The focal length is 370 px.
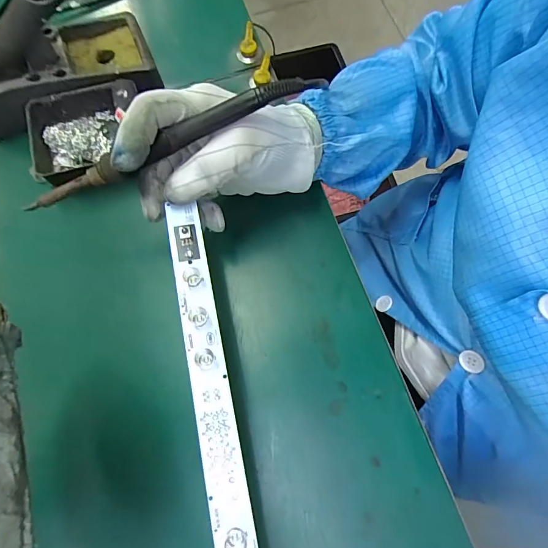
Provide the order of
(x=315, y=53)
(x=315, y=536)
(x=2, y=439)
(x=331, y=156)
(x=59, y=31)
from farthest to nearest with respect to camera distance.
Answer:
(x=315, y=53), (x=59, y=31), (x=331, y=156), (x=315, y=536), (x=2, y=439)

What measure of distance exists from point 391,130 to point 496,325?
0.550 feet

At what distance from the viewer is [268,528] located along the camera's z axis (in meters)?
0.245

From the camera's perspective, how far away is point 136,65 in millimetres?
338

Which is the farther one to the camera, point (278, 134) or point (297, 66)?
point (297, 66)

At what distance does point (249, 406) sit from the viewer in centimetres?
26.6

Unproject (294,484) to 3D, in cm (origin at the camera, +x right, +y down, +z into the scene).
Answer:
(1.5, 14.7, 25.4)

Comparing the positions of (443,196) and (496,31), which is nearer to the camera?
(496,31)

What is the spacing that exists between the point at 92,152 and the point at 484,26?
13.14 inches

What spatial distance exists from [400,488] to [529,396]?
10.8 cm

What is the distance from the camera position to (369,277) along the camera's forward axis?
1.463 feet

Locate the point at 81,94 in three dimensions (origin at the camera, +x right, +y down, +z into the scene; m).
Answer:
(-0.170, -0.159, 0.331)

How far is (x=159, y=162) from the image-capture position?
0.820 feet

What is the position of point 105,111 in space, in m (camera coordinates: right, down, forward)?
(-0.158, -0.153, 0.350)

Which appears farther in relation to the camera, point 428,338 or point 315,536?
point 428,338

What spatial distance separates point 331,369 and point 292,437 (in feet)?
0.187

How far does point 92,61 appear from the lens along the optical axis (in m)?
0.351

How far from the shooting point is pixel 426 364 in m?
0.358

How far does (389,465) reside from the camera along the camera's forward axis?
0.842ft

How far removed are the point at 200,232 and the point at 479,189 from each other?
0.192m

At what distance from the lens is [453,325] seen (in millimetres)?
313

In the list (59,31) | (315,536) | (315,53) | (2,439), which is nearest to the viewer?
(2,439)

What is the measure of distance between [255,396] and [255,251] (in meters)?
0.117
